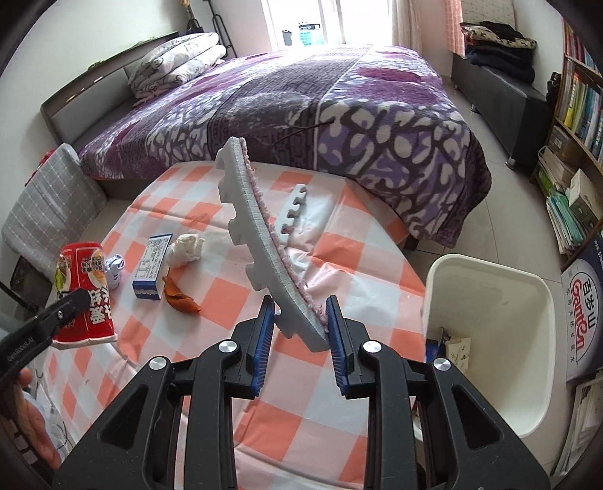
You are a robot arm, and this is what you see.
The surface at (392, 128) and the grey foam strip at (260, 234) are 32.9cm apart.
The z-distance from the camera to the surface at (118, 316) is 27.0cm.
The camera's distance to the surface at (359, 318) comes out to 22.4cm.
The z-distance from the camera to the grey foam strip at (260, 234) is 11.3cm.
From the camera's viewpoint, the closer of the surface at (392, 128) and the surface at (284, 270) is the surface at (284, 270).
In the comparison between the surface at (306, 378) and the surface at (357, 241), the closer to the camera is the surface at (306, 378).
